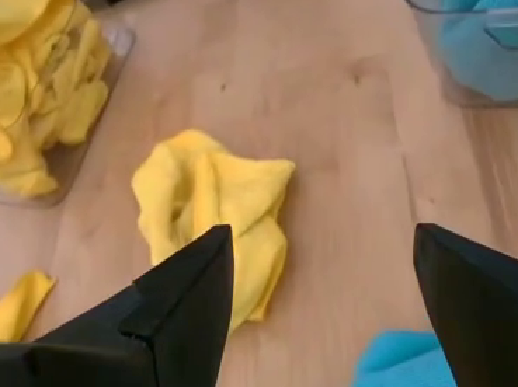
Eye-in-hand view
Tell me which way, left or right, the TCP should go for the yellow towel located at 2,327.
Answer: left
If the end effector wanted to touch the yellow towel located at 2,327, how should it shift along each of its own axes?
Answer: left: 24.6 cm; down: 19.7 cm; forward: 21.5 cm
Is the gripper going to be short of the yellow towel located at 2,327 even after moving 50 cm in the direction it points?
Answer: no
